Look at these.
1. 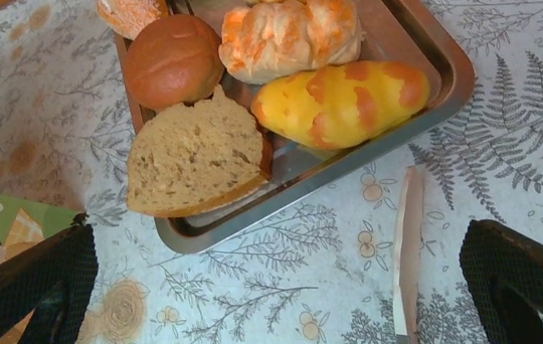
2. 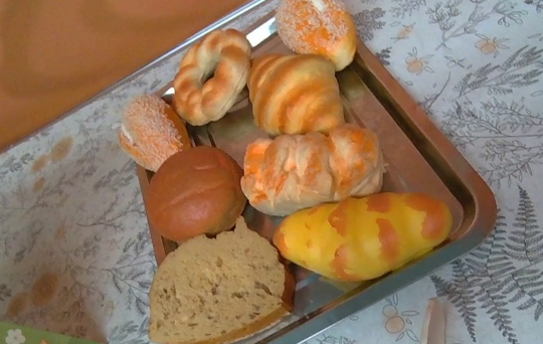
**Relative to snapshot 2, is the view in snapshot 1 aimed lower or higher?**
Lower

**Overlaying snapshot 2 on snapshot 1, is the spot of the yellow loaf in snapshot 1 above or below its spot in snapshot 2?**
Above

